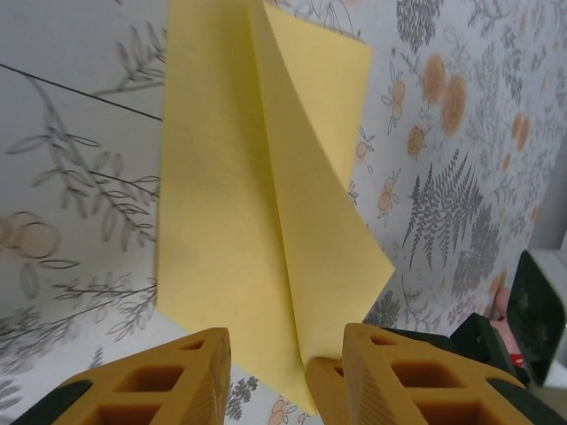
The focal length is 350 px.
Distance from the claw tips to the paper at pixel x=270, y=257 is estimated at 2.2 inches.
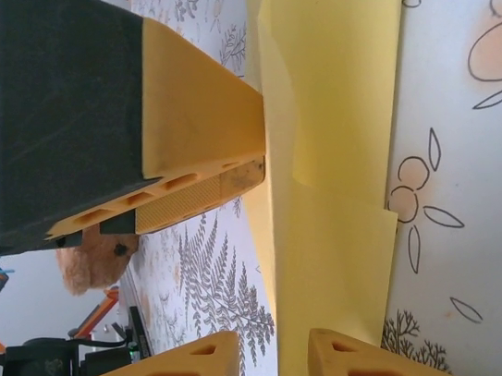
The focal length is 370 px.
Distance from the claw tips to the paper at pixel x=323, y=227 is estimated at 1.5 inches.
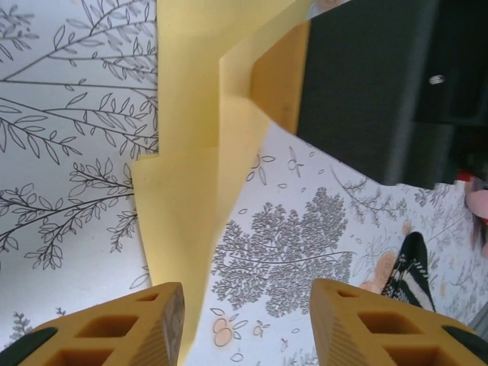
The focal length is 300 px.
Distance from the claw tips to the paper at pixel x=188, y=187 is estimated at 2.4 inches.
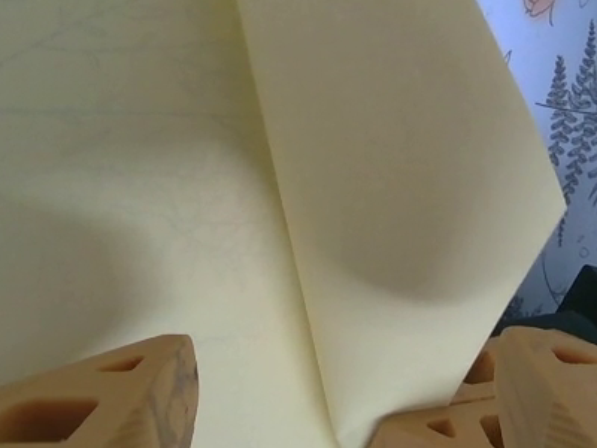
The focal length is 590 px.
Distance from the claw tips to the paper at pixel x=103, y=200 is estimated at 1.8 inches.
